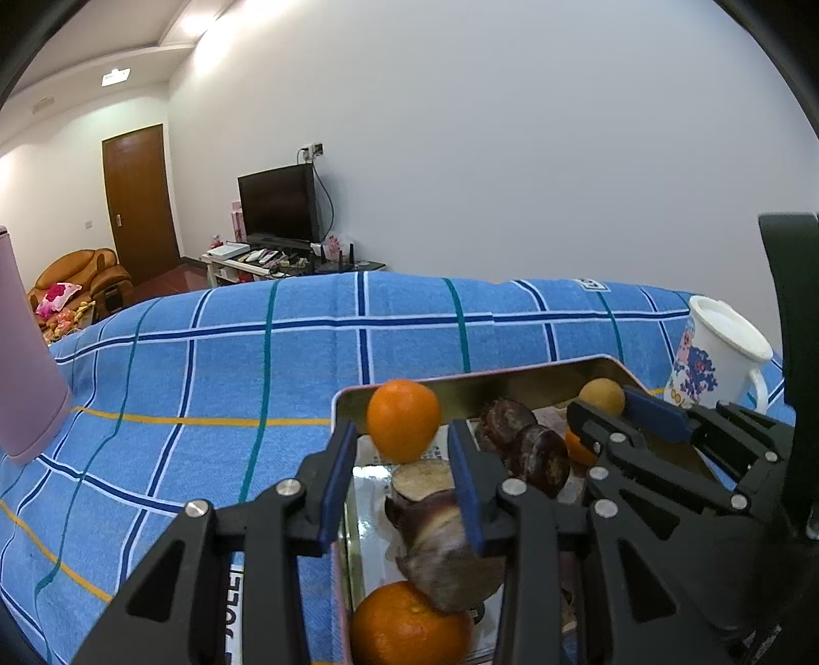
To reach the tray at (365,536), the blue checked cloth at (174,382) would have to move horizontally in the image, toward the right.
The orange at (402,412) is placed, relative to the blue checked cloth at (174,382), to the right in this shot.
Pushing the tray at (365,536) to the blue checked cloth at (174,382) moves it, in depth from the camera, farther
toward the blue checked cloth at (174,382), the camera-relative depth direction for the orange at (402,412): farther
The way the tray at (365,536) must go, vertically in the frame, to land at the orange at (402,412) is up.
The way the tray at (365,536) must go, vertically in the frame, to land at the blue checked cloth at (174,382) is up.
